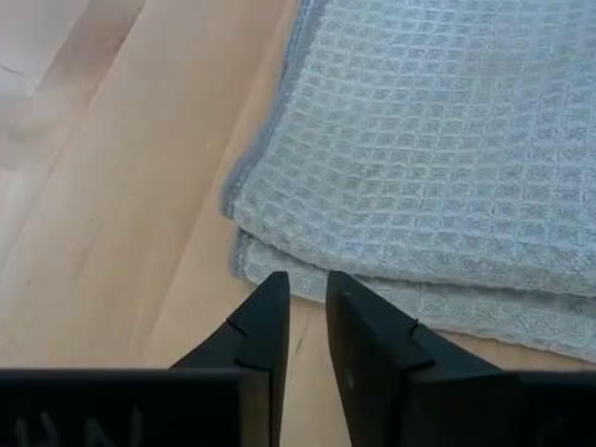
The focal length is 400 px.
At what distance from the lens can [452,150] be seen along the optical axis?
160mm

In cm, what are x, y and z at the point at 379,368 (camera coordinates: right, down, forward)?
(1.4, 2.5, 7.0)

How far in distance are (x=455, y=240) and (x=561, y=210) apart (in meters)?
0.035

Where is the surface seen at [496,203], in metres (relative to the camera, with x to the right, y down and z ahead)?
(0.068, -0.007, 0.144)

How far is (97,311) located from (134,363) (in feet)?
0.101

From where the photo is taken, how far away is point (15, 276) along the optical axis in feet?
0.598

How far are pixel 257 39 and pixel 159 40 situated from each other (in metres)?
0.063

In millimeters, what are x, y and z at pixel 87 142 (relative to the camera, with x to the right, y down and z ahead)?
(-113, -44, 208)

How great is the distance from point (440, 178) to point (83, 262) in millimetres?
157

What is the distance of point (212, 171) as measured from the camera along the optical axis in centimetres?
18.2

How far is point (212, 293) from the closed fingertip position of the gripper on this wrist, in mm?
61

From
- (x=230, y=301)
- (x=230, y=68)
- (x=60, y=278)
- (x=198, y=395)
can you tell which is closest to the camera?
(x=198, y=395)

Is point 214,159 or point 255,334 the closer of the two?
point 255,334

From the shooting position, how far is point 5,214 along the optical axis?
200 mm

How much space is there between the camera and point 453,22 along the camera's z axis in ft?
0.611

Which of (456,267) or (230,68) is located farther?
(230,68)

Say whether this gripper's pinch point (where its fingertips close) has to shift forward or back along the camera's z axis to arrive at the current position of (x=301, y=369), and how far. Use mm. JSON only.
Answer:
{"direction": "forward", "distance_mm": 29}

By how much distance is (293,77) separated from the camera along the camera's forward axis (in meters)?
0.186

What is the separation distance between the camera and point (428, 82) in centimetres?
17.6

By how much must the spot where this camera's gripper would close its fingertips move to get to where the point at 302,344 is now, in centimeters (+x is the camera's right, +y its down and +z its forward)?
(-0.1, 2.3, 3.3)

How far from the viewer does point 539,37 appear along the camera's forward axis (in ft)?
0.569

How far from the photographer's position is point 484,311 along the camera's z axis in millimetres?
135

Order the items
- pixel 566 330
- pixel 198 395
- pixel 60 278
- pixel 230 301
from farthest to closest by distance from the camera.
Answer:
pixel 60 278 → pixel 230 301 → pixel 566 330 → pixel 198 395

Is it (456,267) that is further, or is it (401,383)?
(456,267)

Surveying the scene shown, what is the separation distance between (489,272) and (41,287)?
18.6 centimetres

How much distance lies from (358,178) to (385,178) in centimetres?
1.0

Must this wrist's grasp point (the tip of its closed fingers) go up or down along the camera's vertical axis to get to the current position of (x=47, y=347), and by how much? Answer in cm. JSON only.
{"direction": "down", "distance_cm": 3.3}
